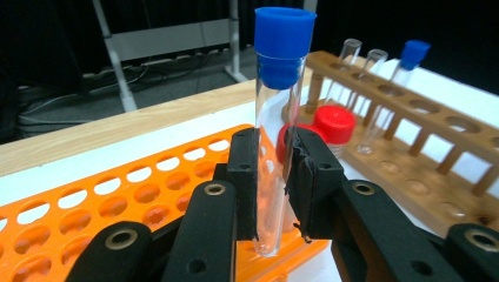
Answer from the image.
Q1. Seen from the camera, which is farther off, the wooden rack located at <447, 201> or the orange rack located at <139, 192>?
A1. the wooden rack

